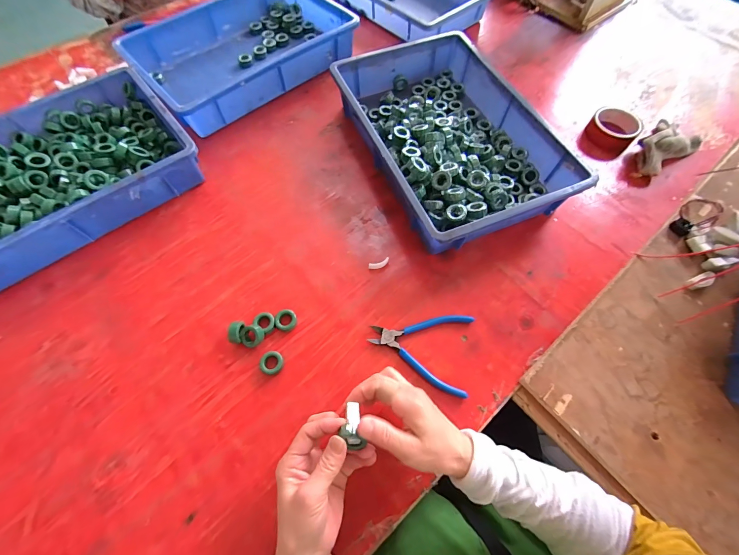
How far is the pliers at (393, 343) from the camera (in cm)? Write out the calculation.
Opposite edges: (370, 326), (467, 397)
Actual size across the line of sight ≈ 17.2 cm
Size in the image = √((467 - 370)² + (397 - 326)²) = 120 px
Focal length ≈ 310 px
Depth = focal length · actual size / size in the image = 310 · 17.2 / 120 = 44.4 cm
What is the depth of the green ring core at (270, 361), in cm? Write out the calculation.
Opposite edges: (259, 363), (284, 363)
Actual size across the line of sight ≈ 3.5 cm
Size in the image = 284 - 259 = 25 px
Depth = focal length · actual size / size in the image = 310 · 3.5 / 25 = 43.4 cm
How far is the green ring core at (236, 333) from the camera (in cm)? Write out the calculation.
Opposite edges: (237, 321), (237, 344)
Actual size across the line of sight ≈ 3.2 cm
Size in the image = 344 - 321 = 23 px
Depth = focal length · actual size / size in the image = 310 · 3.2 / 23 = 43.1 cm
